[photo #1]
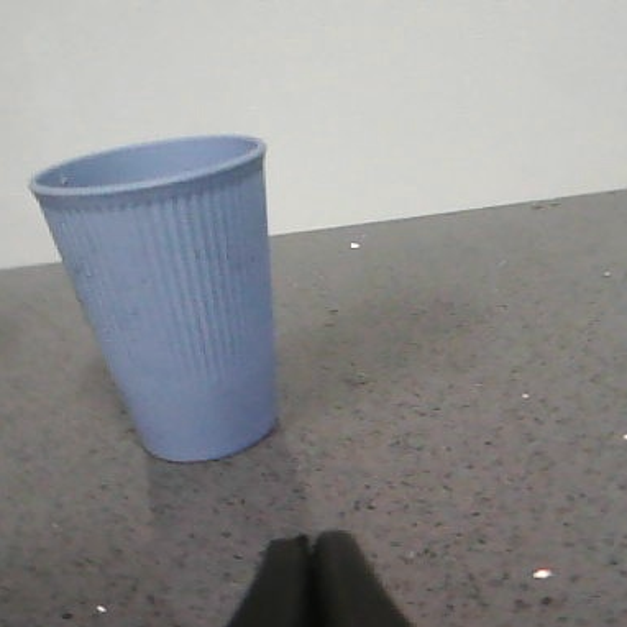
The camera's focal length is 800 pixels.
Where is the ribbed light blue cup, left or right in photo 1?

left

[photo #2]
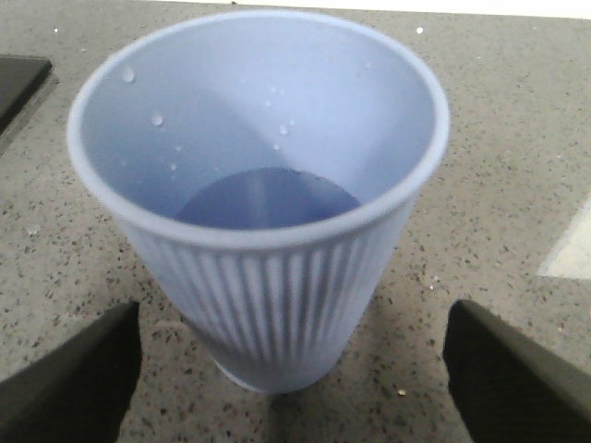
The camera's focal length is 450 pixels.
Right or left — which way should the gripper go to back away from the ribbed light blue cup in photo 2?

right

